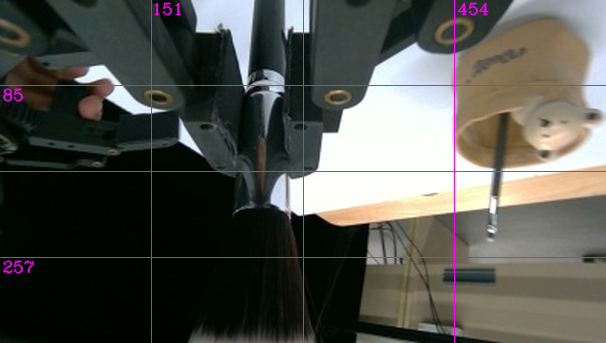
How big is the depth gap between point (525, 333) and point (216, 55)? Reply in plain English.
In this image, point (525, 333) is behind point (216, 55) by roughly 1099 millimetres.
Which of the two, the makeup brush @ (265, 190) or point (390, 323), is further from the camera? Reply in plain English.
Between point (390, 323) and the makeup brush @ (265, 190), the one that lies farther from the camera is point (390, 323).
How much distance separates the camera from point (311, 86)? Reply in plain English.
Relative to the camera, point (311, 86) sits at a depth of 68 millimetres.
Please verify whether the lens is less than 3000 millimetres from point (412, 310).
yes
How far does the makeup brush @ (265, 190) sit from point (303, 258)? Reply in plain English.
Point (303, 258) and the makeup brush @ (265, 190) sit about 1453 millimetres from each other.
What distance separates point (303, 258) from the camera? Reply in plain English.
The depth of point (303, 258) is 1486 millimetres.
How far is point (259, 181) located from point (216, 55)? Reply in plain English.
The actual distance between point (259, 181) and point (216, 55) is close to 33 millimetres.
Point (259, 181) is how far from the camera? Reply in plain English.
Point (259, 181) has a depth from the camera of 84 millimetres.
